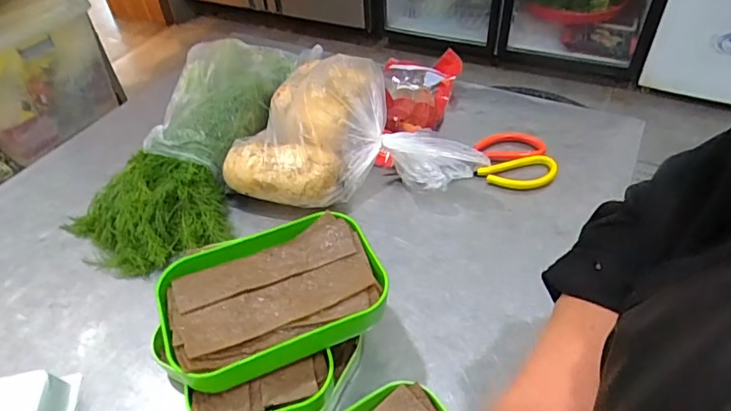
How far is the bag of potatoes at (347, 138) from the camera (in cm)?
67.5
